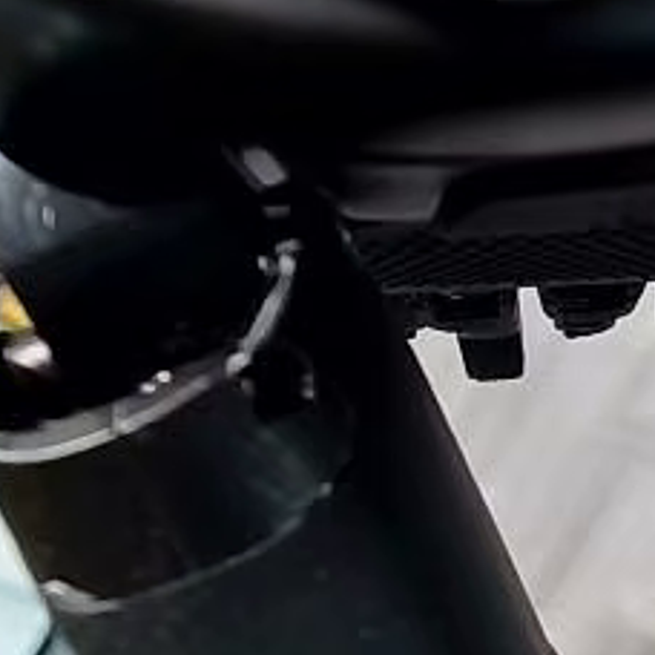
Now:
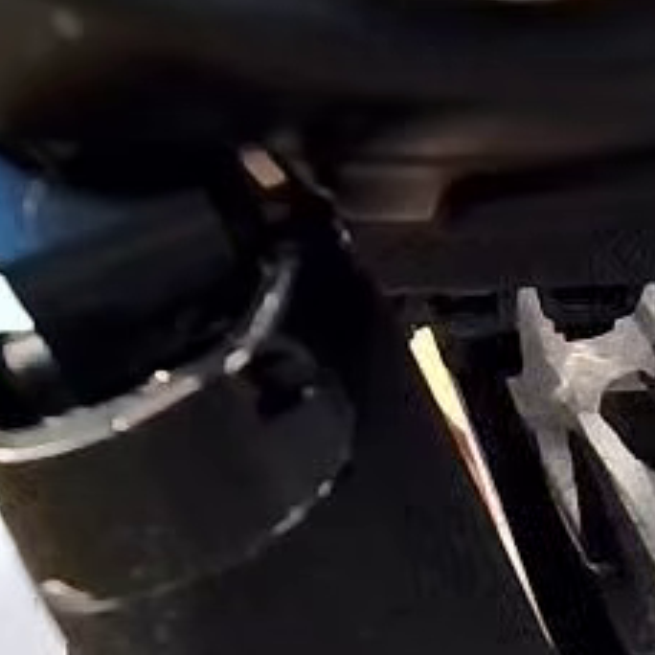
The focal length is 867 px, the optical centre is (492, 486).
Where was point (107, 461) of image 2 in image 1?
on the gripper
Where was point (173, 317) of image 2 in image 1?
on the gripper
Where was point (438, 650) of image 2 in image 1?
on the gripper
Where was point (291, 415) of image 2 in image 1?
on the gripper
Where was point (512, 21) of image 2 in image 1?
on the gripper
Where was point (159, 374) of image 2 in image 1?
on the gripper
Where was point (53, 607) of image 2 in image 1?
on the gripper
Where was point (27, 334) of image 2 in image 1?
on the gripper
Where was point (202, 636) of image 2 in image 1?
on the gripper
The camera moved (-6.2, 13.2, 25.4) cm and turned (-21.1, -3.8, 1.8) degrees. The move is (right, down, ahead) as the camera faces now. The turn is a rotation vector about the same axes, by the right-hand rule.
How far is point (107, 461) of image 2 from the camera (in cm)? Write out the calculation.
In image 1: it moves with the camera, so can't triangulate
Estimated depth ≈ 6.0 cm
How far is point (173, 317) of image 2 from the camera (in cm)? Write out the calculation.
In image 1: it moves with the camera, so can't triangulate
Estimated depth ≈ 6.3 cm
